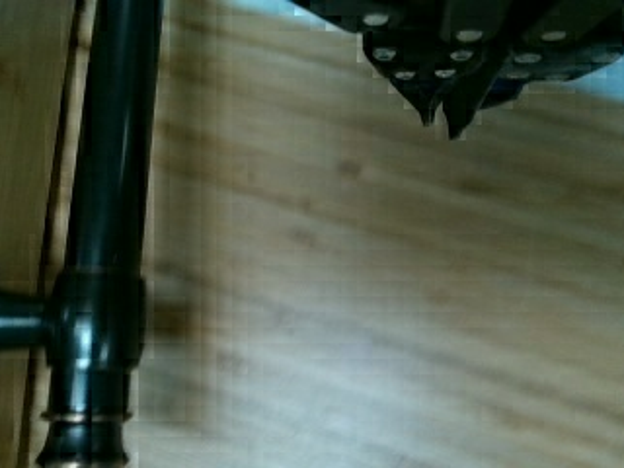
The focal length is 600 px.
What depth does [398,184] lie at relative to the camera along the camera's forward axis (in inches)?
10.10

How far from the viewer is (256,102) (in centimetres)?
27.1

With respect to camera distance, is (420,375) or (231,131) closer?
(420,375)

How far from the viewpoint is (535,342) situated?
0.238 m

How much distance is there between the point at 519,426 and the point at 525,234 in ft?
0.249

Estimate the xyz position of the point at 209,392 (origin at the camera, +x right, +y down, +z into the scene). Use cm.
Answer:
(-4.1, 6.4, 24.4)

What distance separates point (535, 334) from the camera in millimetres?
238

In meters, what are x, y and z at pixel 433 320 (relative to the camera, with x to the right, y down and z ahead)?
(0.049, 0.035, 0.243)

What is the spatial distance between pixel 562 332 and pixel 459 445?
0.198 ft

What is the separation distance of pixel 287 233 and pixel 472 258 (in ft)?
0.256

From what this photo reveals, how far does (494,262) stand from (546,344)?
3.8 centimetres

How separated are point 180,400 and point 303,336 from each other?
5.5cm

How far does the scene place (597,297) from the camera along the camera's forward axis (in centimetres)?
24.0

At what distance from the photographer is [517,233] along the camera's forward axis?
9.77 inches

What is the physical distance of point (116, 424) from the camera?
17.5cm

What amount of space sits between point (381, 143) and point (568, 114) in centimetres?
8.2

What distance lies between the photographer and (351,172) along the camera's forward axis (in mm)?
259

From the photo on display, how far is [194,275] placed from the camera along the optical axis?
0.837 ft

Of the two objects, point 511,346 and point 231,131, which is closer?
point 511,346

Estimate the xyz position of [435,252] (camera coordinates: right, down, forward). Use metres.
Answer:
(0.051, 0.008, 0.249)

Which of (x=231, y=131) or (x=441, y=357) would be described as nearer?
(x=441, y=357)
